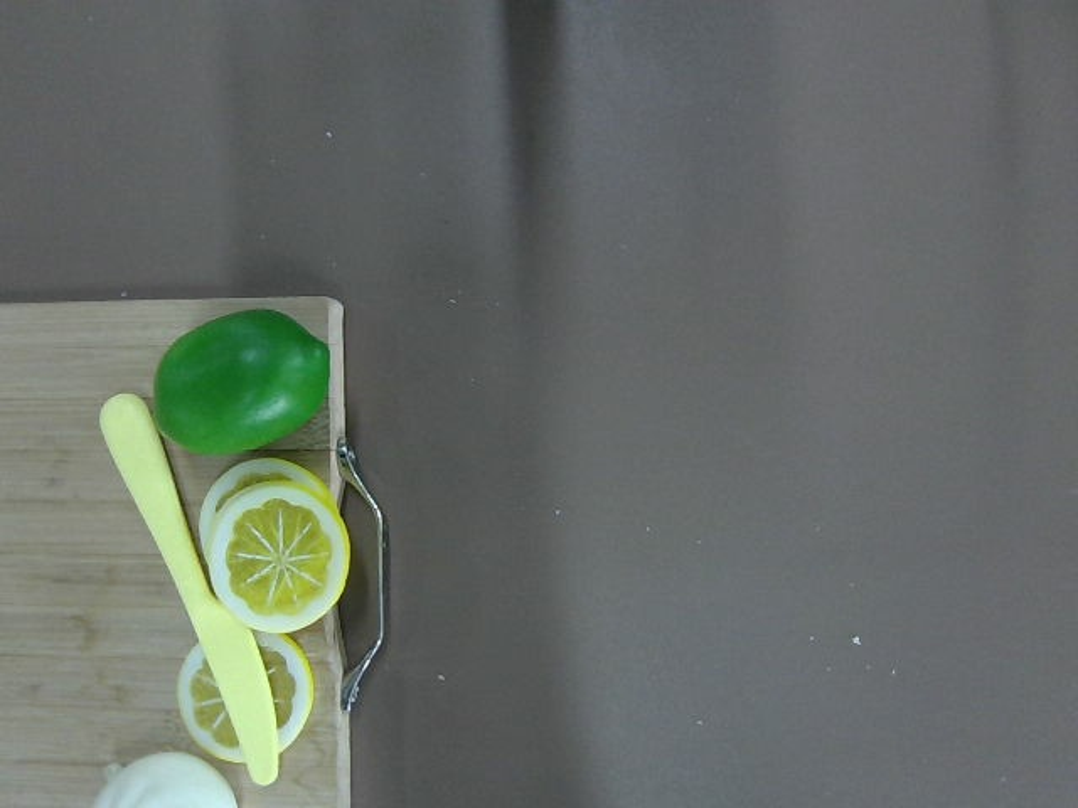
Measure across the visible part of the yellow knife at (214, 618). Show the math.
Real size ≈ 16.7 cm
Edges: (116, 395), (278, 763)
Size in the image = √((278 - 116)² + (763 - 395)²) = 402 px
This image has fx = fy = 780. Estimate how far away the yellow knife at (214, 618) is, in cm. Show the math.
Distance from the camera = focal length × real size / size in the image = 780 × 16.7 / 402 = 32.4 cm
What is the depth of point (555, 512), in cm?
33.4
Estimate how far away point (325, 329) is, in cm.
32.6
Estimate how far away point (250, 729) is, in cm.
31.9
